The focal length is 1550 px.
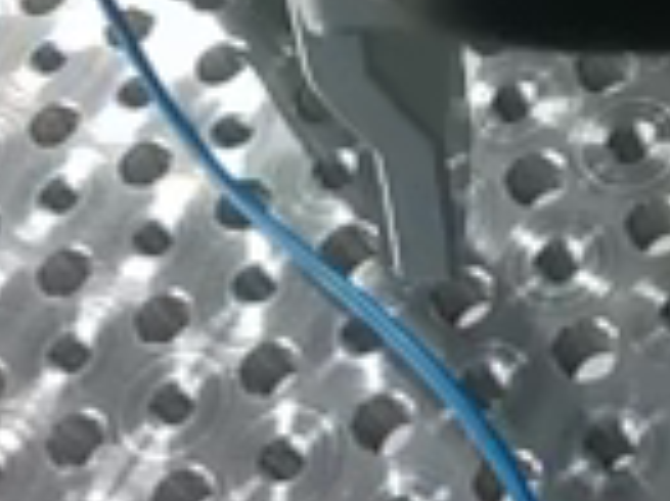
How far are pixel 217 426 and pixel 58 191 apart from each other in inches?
2.10

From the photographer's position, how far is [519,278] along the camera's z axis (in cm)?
20.8

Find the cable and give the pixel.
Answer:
(386, 329)

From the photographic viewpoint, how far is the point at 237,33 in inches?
9.88

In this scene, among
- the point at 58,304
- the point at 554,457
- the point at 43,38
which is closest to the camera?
the point at 554,457

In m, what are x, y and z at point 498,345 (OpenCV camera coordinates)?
(0.021, 0.013, 0.204)

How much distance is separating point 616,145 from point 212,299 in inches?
2.42

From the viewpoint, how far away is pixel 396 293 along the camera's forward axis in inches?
8.46

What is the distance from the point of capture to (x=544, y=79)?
22.1 cm

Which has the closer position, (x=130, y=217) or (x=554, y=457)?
(x=554, y=457)

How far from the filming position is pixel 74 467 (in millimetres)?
222

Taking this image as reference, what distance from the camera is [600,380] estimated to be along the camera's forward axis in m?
0.20

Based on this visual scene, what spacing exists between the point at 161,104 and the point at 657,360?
0.09m

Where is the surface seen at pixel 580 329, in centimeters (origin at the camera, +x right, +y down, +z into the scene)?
(3.2, 1.0, 20.1)

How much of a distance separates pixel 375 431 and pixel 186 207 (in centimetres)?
5.1

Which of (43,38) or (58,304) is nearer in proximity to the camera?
(58,304)

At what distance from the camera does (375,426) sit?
20.7 centimetres

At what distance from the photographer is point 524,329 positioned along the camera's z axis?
0.20 metres
